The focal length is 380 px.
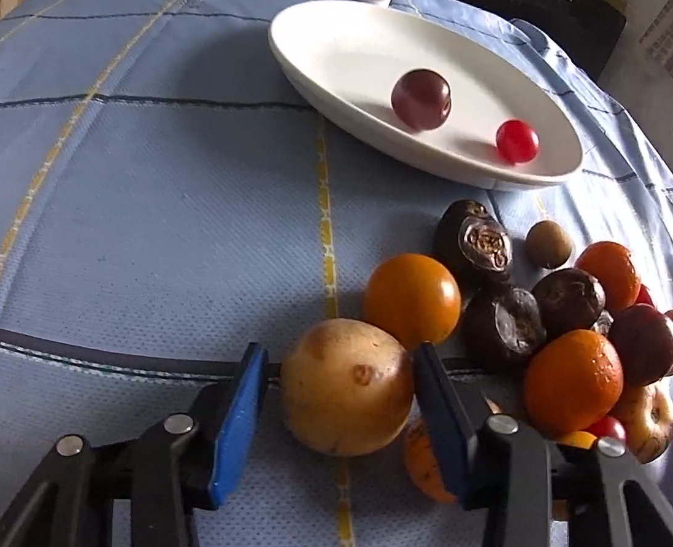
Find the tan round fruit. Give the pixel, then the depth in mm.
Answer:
(348, 395), 104 mm

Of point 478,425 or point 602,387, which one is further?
point 602,387

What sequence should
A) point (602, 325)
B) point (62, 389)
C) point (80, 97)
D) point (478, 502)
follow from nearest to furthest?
point (478, 502), point (62, 389), point (602, 325), point (80, 97)

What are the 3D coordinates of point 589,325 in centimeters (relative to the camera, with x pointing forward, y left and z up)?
(14.8, -11.9, -2.6)

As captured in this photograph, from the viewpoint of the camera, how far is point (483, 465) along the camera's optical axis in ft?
0.235

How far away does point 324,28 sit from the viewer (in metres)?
0.273

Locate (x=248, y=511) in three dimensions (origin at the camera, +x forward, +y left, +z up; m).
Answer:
(0.105, 0.029, -0.079)

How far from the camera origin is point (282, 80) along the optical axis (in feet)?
0.797

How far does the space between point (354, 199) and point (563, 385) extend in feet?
0.440

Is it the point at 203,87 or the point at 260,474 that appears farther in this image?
the point at 203,87

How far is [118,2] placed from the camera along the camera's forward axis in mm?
283

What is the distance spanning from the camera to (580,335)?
0.431 feet

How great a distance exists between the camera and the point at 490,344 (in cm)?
14.7

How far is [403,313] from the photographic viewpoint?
13.2 cm

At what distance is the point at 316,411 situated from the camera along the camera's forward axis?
10.5 centimetres

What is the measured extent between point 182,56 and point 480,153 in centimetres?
23.4

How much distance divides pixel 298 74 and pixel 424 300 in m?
0.137

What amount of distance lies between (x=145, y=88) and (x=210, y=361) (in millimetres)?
191
